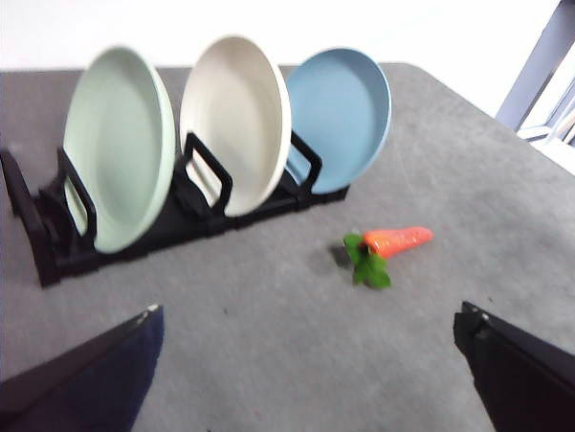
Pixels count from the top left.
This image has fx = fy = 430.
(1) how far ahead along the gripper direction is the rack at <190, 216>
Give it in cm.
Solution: 38.9 cm.
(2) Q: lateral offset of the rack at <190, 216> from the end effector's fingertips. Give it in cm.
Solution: 14.8 cm to the left.
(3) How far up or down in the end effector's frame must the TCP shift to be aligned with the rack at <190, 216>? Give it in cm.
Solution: 9.8 cm down.
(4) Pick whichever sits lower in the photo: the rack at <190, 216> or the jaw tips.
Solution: The jaw tips.
